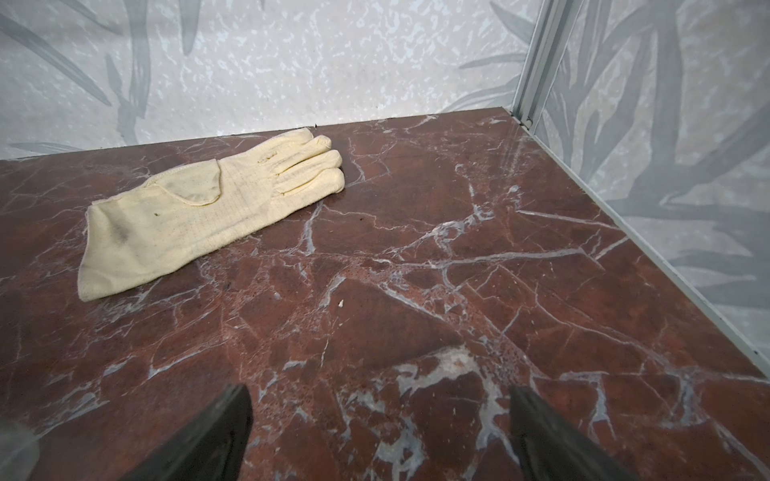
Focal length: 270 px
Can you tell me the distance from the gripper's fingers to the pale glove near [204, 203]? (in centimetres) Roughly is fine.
Close to 27 cm.
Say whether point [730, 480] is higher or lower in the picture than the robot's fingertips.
In the picture, point [730, 480] appears lower than the robot's fingertips.
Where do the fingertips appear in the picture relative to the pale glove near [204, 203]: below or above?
In the picture, the fingertips are below the pale glove near [204, 203].
